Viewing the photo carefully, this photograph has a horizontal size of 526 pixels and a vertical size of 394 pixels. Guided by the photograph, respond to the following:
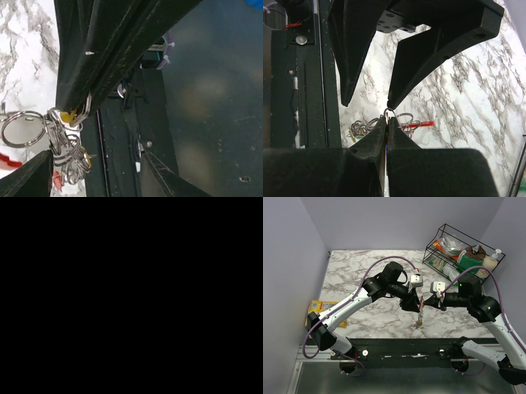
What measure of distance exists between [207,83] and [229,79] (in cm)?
6.0

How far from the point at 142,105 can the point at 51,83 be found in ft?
0.517

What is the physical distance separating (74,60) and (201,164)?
17.07 inches

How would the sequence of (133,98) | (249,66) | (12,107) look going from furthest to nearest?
(249,66) → (133,98) → (12,107)

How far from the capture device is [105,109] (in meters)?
0.470

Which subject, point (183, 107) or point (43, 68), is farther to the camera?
point (183, 107)

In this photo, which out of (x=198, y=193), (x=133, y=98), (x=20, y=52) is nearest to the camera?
(x=198, y=193)

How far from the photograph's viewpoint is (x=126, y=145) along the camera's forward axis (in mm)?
460

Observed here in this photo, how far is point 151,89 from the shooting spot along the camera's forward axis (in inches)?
20.28

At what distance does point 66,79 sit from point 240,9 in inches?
26.10

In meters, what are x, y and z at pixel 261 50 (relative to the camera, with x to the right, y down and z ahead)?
(0.289, -0.107, 0.669)

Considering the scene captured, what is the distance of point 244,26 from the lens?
675 mm

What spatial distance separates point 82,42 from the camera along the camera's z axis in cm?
10.8

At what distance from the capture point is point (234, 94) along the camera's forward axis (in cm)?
59.0

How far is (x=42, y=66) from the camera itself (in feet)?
1.483

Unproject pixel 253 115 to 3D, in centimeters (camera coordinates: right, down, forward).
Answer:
(24.3, 3.5, 59.0)

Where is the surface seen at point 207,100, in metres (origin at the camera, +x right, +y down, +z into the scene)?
(0.144, 0.006, 0.557)

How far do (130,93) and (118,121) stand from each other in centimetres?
5.4

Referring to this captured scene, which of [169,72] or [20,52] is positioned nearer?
[20,52]

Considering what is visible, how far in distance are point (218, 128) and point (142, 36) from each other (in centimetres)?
47.4

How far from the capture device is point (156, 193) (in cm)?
9.3

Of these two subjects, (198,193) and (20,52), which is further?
(20,52)

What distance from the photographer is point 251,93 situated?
609 millimetres
